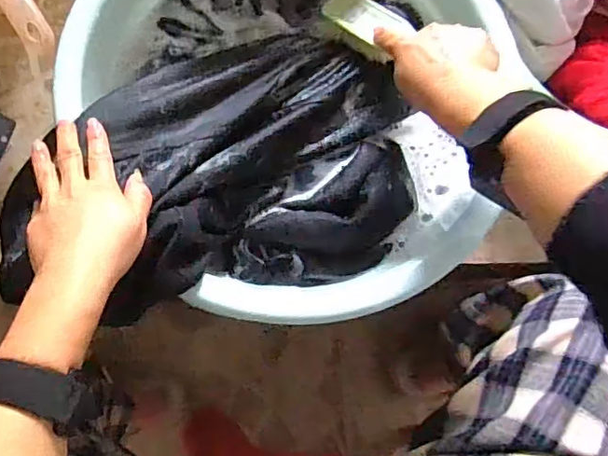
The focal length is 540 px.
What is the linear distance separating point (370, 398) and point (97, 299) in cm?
63.0

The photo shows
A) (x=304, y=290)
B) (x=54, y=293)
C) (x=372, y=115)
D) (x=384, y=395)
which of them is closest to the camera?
(x=54, y=293)

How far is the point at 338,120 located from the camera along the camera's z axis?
53.5 cm

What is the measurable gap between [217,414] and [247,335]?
12.9cm

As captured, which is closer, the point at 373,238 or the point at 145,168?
the point at 145,168

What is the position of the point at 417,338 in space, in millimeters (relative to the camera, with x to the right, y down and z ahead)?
(165, 165, 854)

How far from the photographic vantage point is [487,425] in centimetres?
49.5

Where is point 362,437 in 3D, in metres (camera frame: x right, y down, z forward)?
(0.082, 0.316, 0.855)

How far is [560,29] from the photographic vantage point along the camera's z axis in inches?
23.12

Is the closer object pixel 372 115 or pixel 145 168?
pixel 145 168

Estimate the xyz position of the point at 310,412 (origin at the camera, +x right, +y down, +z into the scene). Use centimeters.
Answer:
(0.4, 28.4, 86.1)

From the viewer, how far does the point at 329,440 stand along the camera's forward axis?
0.851m

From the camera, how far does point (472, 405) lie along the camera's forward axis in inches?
20.75

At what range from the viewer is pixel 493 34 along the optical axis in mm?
524

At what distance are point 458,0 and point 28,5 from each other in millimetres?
416

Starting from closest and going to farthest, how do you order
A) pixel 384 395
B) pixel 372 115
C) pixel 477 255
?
pixel 372 115 → pixel 477 255 → pixel 384 395

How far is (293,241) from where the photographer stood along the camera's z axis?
0.495 m

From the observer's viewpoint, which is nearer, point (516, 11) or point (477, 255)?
point (516, 11)

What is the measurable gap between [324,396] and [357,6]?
1.932 feet

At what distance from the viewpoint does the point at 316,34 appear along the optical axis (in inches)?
21.31

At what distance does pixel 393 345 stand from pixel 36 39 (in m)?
0.659

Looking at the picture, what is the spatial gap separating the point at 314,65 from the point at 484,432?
363mm

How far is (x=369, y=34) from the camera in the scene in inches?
20.33
